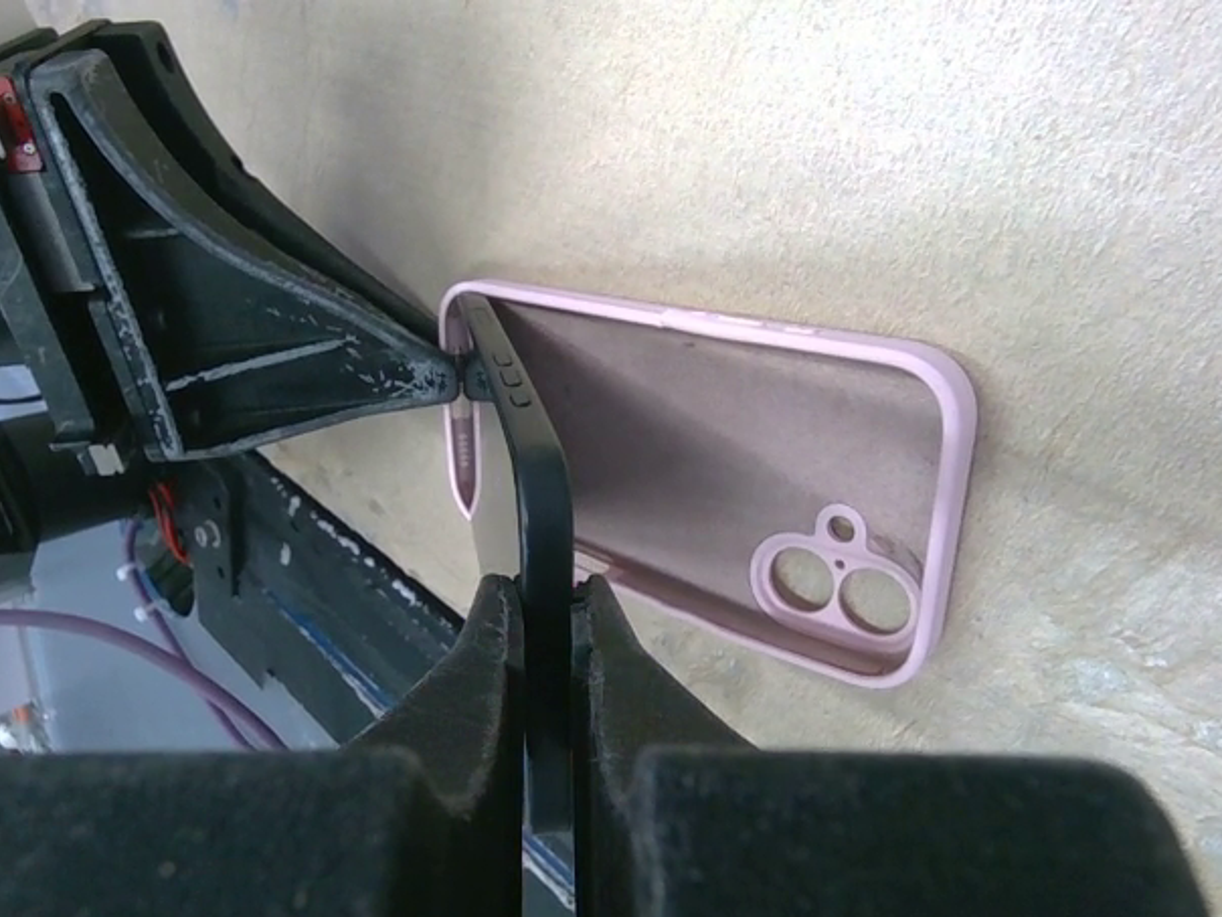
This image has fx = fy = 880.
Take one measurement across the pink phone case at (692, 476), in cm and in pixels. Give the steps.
Real size: about 7.8 cm
Opposite edges: (673, 612), (716, 314)
Size in the image = sqrt((716 - 673)^2 + (612 - 314)^2) = 301 px
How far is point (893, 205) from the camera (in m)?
0.169
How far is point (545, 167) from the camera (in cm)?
22.5
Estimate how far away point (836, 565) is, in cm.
20.3
